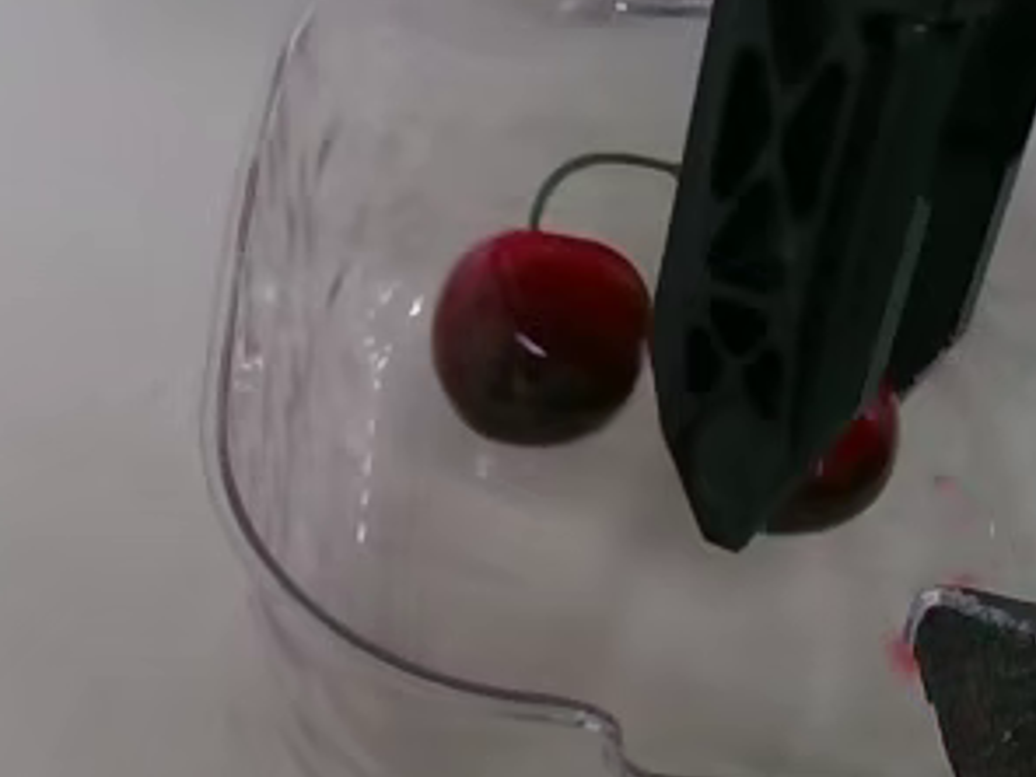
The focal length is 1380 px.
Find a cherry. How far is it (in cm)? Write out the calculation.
Position in the image: (540, 313)
Edge pixels: (524, 442), (554, 234)
Size in pixels = sqrt((554 - 524)**2 + (442 - 234)**2) = 210 px
Real size ~ 3.7 cm
Distance = focal length * real size / size in pixels = 1380 * 3.7 / 210 = 24.3 cm
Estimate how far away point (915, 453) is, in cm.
24.7
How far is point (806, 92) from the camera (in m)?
0.151
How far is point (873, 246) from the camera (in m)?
0.154
